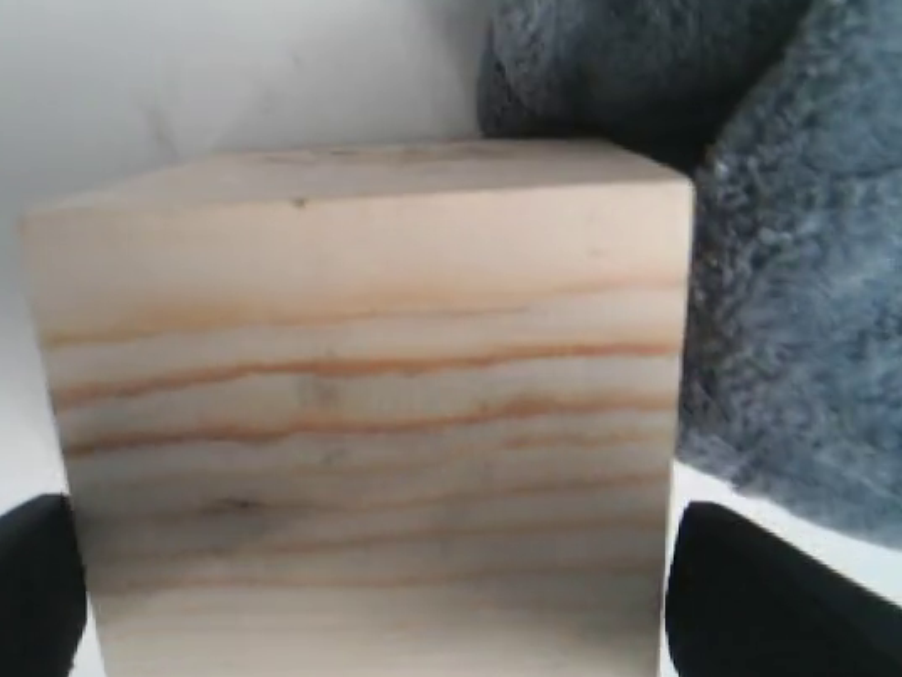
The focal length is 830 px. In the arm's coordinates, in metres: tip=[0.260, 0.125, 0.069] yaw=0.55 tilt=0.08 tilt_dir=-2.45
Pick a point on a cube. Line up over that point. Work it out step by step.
Cube: at (370, 420)
Spot straight below the gripper: (378, 601)
Error right in the image ≈ -0.002 m
Error up in the image ≈ 0.032 m
Image right, in the arm's axes = (cos(yaw), sin(yaw)) = (cos(0.55), sin(0.55)) = (0.853, 0.523)
Image up, in the arm's axes = (-sin(yaw), cos(yaw)) = (-0.523, 0.853)
Move = error right · image right + error up · image up = -0.002 · (0.853, 0.523) + 0.032 · (-0.523, 0.853) = (-0.018, 0.026) m
New position = tip + move = (0.260, 0.125) + (-0.018, 0.026) = (0.242, 0.151) m
Length of the move = √((-0.018)² + 0.026²) = 0.032 m
Lined up before the move (within 0.02 m)? 0.032 ≥ 0.02, so no
